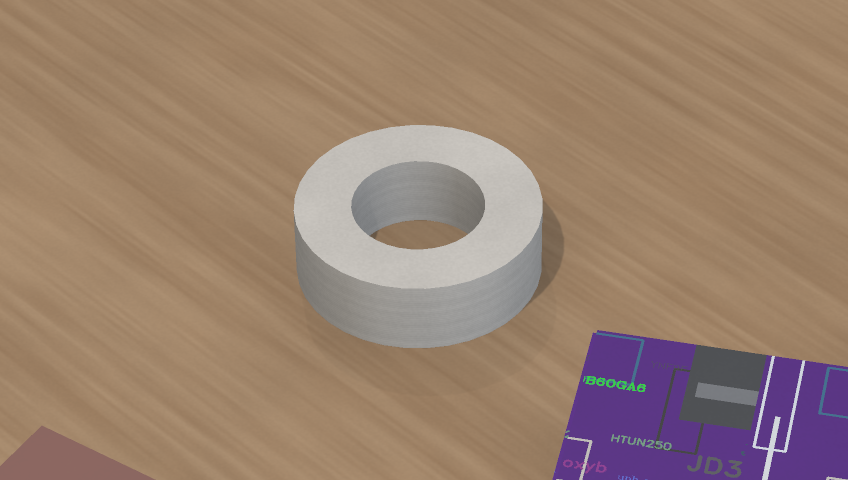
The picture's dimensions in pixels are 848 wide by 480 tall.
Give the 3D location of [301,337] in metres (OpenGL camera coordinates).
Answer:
(-0.029, -0.023, -0.770)

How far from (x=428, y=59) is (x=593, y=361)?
0.148m

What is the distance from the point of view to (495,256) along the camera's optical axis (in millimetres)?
762

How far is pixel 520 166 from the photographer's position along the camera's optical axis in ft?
2.578

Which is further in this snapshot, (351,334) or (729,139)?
(729,139)

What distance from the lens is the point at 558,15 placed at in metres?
0.861

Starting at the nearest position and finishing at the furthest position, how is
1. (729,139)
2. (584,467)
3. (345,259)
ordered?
(584,467), (345,259), (729,139)

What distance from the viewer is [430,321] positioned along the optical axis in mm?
761

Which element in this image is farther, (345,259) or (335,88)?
(335,88)

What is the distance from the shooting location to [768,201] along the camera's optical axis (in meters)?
0.804

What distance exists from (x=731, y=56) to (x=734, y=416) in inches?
6.34

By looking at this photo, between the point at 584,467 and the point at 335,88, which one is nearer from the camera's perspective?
the point at 584,467

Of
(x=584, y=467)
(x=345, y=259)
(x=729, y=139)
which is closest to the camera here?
(x=584, y=467)

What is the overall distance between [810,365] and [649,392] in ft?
0.122

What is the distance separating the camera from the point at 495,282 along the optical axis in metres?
0.761

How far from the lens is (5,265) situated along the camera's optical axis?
0.790 m

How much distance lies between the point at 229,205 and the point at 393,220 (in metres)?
0.041

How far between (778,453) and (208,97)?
0.674ft

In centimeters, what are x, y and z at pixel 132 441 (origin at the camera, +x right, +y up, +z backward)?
(-6.7, -4.6, -74.5)

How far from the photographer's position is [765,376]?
72.1cm

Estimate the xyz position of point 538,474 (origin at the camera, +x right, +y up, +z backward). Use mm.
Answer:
(26, -53, -735)

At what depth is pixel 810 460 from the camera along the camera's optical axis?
0.701 m
